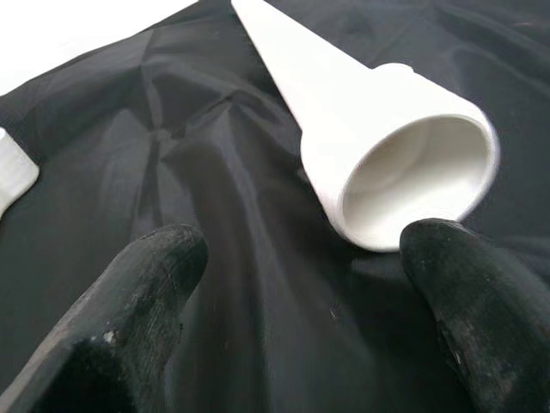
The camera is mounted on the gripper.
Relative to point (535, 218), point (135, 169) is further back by 9 cm.
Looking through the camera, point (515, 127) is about 14 cm away.
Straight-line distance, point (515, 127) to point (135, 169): 18 cm.
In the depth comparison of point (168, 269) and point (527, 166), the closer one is point (168, 269).
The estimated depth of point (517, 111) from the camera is 15 cm.
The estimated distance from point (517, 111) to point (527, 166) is 4 cm.
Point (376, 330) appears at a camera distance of 10 cm.
